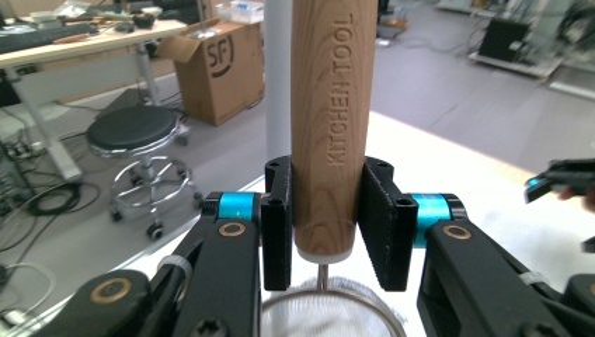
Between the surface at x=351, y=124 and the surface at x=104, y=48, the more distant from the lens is the surface at x=104, y=48.
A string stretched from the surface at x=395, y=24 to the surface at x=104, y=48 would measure 345.7 centimeters.
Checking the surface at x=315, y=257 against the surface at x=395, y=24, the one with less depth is the surface at x=315, y=257.
